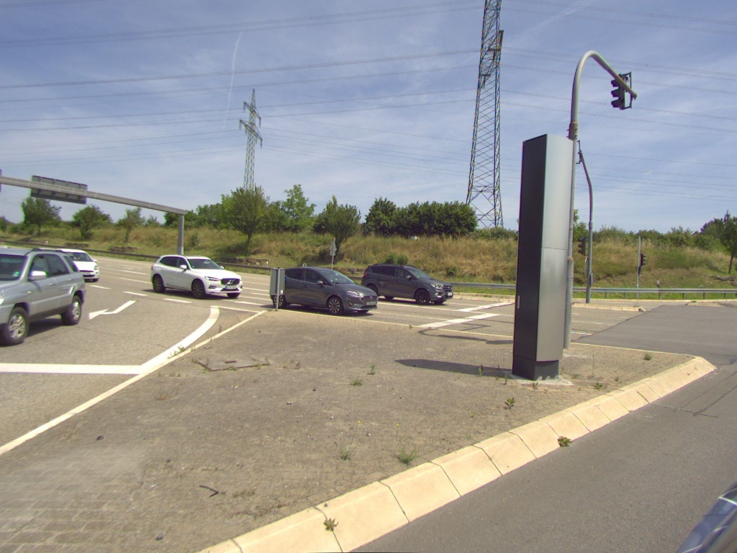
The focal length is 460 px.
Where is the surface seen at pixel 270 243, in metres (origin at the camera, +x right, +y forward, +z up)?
(-11.40, 52.86, 3.67)

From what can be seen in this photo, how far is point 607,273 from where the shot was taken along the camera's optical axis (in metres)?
37.6

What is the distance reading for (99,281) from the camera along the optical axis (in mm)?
22903

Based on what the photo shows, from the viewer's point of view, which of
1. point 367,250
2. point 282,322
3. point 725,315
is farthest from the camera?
point 367,250

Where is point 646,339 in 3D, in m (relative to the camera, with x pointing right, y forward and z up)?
(6.66, 11.02, -1.45)

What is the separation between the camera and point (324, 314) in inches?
510

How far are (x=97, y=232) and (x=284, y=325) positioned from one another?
7471cm

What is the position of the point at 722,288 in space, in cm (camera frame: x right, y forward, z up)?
(2630, 3421, -84)

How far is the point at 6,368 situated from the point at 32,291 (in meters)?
2.74

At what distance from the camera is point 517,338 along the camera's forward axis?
598 centimetres

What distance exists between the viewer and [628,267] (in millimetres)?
38208

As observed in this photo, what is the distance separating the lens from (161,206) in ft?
177

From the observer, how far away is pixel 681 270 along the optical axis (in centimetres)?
3955

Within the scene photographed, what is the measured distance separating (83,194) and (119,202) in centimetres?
392

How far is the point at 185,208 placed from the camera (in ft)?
228

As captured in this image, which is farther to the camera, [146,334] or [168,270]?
[168,270]

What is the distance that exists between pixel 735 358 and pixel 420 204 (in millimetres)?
40902

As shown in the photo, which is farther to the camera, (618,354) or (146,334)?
(146,334)

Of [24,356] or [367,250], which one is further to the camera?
[367,250]

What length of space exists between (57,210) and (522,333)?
299ft

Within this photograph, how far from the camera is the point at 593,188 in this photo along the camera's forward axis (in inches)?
847

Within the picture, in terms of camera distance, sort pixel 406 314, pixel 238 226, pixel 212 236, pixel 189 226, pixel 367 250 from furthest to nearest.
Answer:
1. pixel 189 226
2. pixel 212 236
3. pixel 238 226
4. pixel 367 250
5. pixel 406 314

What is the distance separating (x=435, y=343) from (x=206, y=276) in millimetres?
12268
